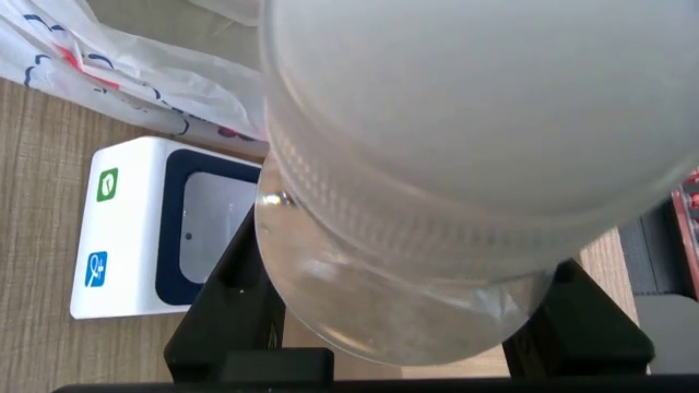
From the lens, the surface at (211, 80) is about 22 centimetres away.
The distance between the lens and the surface at (130, 47) is 18 centimetres.
The estimated depth of the bag at (130, 55) from the camera is 18 centimetres.
Of the surface at (600, 261) and the scanner at (164, 240), the more distant from the viewpoint is the surface at (600, 261).
Along the camera's viewing axis, the surface at (125, 43) is 17 centimetres out.
From where the picture was taken, the surface at (70, 226) is about 20 centimetres away.
